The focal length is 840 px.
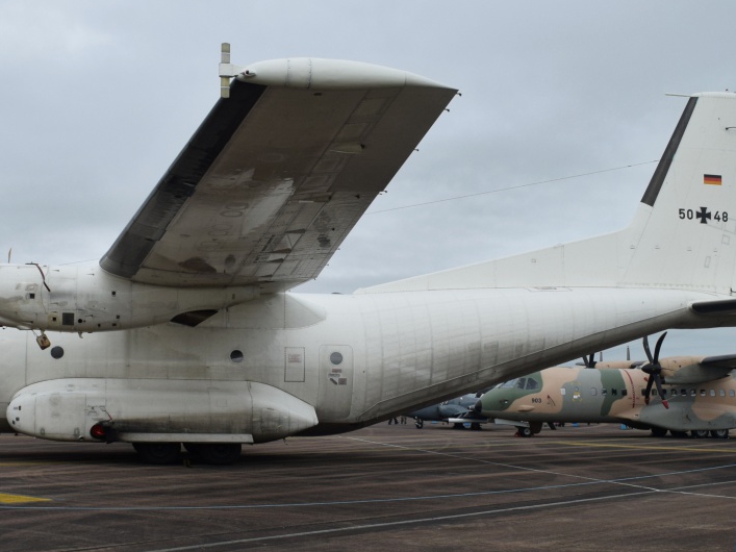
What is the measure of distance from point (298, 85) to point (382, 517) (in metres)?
4.92

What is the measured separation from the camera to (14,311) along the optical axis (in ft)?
41.7

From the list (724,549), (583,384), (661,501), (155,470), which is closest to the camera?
(724,549)

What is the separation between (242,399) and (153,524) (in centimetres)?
666

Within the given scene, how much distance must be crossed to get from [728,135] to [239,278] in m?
10.9

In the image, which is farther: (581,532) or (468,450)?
(468,450)

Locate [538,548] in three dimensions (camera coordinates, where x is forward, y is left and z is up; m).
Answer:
(7.74, -1.55, -2.49)

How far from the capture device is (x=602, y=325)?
1695 centimetres

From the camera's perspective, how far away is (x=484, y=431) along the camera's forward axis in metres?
37.0

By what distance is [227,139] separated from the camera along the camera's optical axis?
354 inches

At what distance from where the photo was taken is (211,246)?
12.4 m

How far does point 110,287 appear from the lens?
13.2 meters

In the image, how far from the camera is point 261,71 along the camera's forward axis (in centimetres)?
763

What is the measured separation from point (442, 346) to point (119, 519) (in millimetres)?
8642

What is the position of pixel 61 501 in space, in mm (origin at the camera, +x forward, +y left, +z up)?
(9846, 3754, -2763)

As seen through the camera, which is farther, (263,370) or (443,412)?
(443,412)

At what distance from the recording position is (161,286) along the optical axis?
44.4 ft

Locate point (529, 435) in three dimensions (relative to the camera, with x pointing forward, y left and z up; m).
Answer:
(32.16, -6.02, -6.05)

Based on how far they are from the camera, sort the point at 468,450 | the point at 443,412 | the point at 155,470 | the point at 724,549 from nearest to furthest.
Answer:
the point at 724,549 < the point at 155,470 < the point at 468,450 < the point at 443,412

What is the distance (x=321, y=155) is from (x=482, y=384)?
8.34m

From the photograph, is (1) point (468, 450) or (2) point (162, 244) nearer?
(2) point (162, 244)

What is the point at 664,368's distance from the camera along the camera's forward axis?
30.6 metres

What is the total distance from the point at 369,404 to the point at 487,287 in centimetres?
349
